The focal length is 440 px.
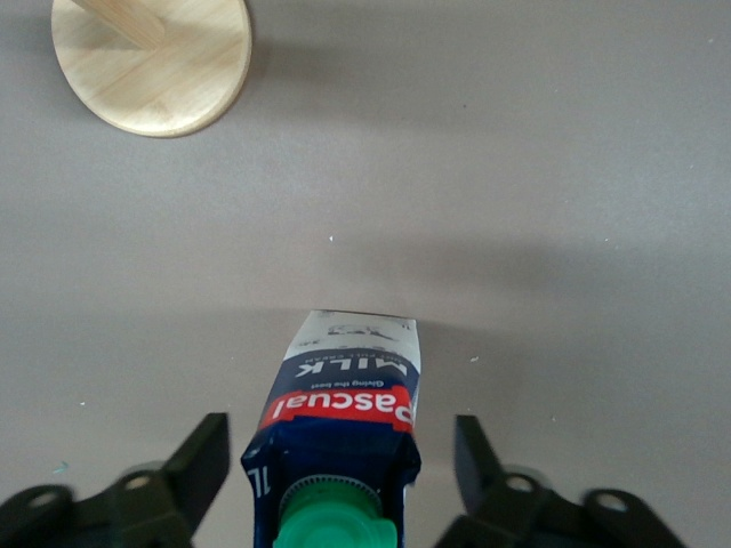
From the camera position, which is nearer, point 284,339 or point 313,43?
point 313,43

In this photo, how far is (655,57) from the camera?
28.5 cm

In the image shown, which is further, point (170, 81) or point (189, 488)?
point (170, 81)

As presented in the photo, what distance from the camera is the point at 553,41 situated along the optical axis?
0.28 metres

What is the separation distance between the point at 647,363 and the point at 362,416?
0.27 metres

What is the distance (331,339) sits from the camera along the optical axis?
8.99 inches

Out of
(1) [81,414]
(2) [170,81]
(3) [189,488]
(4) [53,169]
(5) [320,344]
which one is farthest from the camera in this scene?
(1) [81,414]

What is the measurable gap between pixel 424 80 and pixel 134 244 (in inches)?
9.03

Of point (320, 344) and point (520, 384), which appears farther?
point (520, 384)

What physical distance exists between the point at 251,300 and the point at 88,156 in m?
0.15

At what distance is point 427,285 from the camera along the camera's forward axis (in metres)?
0.31

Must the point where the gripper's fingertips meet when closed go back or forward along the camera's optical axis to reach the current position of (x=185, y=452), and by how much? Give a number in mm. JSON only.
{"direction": "back", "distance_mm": 39}

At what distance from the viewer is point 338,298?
0.31 metres

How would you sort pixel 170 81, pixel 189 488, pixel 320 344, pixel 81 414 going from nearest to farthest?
1. pixel 189 488
2. pixel 320 344
3. pixel 170 81
4. pixel 81 414

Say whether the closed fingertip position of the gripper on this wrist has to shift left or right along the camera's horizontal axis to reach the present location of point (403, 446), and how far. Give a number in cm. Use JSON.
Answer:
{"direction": "right", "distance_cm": 2.1}

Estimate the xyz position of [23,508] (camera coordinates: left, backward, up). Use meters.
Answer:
(0.076, -0.097, -0.051)

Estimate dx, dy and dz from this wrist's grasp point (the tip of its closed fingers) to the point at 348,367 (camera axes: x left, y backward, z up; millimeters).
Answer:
(-2, -17, 26)

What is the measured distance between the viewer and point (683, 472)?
0.33 m

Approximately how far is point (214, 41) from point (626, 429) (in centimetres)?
39.4

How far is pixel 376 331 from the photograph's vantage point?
258 millimetres

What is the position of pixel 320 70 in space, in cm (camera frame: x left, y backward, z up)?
(3.2, -29.0, 13.7)

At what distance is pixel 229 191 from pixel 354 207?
8.7 centimetres

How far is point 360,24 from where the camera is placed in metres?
0.28

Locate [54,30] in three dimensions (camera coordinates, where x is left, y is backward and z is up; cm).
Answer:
(20.0, -27.9, 15.8)

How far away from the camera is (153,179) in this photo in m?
0.30

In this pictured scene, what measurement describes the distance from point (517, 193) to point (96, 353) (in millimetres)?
324

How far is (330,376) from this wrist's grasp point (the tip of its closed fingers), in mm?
26
